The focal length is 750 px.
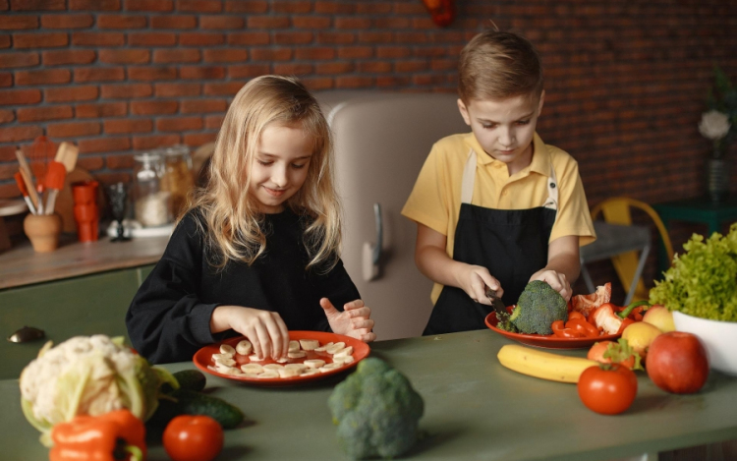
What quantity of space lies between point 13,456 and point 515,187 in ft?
4.95

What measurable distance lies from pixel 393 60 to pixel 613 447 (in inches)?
127

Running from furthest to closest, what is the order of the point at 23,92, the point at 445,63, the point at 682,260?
the point at 445,63 → the point at 23,92 → the point at 682,260

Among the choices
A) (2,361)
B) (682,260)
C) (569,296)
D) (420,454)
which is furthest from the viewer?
(2,361)

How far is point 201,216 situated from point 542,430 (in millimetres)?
1003

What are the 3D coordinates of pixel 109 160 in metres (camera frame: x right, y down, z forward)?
(-1.15, -0.31, 3.31)

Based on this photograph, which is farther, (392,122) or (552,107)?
(552,107)

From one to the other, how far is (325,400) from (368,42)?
9.67 ft

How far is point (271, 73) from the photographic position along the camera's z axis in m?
3.65

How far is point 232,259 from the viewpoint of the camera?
1846mm

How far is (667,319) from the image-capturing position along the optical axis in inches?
59.7

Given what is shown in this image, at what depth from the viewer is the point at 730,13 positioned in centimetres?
558

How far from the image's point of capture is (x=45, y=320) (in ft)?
8.56

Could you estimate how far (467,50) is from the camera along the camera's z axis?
208 centimetres

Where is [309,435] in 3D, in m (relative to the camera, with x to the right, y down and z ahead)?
(-0.09, 0.32, 1.18)

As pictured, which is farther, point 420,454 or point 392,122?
point 392,122

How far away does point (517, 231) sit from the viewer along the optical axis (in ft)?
7.13

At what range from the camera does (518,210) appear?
218cm

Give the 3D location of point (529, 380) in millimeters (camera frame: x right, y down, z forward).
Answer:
(302, 282, 1402)

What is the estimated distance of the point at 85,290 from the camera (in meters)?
2.67

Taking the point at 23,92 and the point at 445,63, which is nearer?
the point at 23,92

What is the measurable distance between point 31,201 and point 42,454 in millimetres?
2006

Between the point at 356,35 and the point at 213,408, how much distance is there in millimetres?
3032
